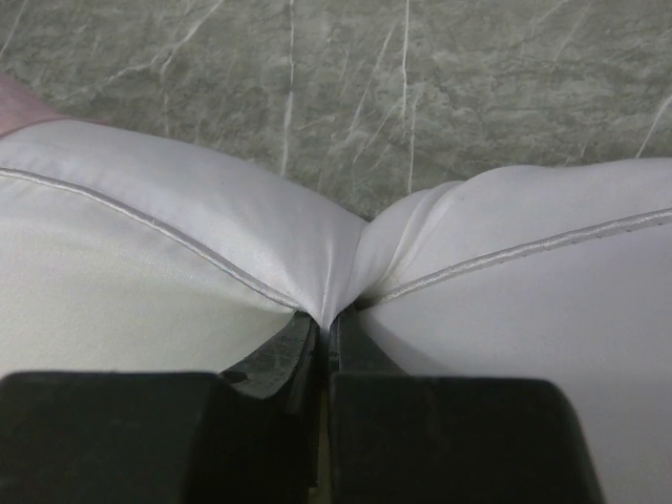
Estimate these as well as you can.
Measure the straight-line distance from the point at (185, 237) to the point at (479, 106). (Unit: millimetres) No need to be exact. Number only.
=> 243
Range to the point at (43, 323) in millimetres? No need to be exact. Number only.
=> 168
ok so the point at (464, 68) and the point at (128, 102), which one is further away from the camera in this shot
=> point at (128, 102)
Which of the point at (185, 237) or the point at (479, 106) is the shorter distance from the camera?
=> point at (185, 237)
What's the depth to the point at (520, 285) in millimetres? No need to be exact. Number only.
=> 150
